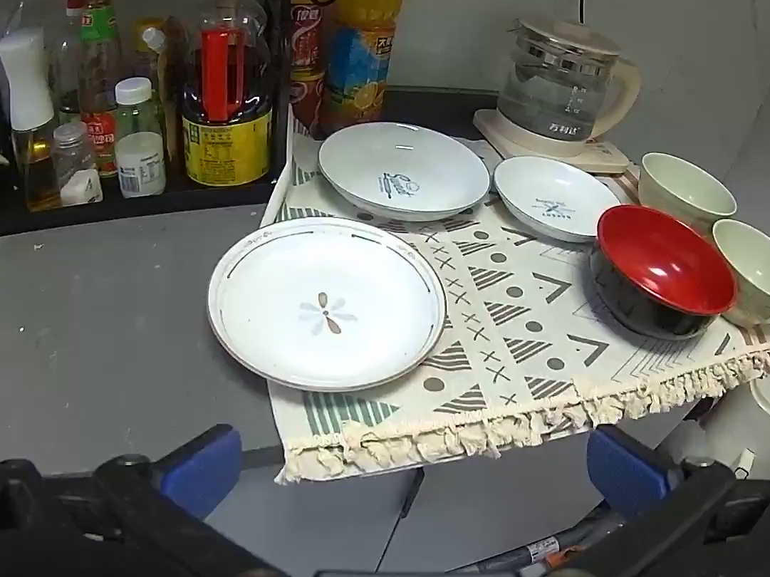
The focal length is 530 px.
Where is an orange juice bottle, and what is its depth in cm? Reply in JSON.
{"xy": [365, 34], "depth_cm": 58.7}
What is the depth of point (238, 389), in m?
0.398
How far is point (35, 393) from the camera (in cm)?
34.9
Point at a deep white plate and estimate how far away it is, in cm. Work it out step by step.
Pixel: (404, 171)
Edge pixels: (317, 159), (489, 185)
Size in pixels = sqrt((489 - 317)^2 + (185 - 159)^2) = 174 px
Physical size: about 20.0 cm
Depth = focal length * physical size / size in pixels = 530 * 20.0 / 174 = 60.9 cm
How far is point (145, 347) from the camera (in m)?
0.407
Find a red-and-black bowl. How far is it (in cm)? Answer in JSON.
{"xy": [664, 269], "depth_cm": 56.1}
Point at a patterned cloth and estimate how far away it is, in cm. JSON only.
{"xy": [493, 326], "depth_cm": 49.2}
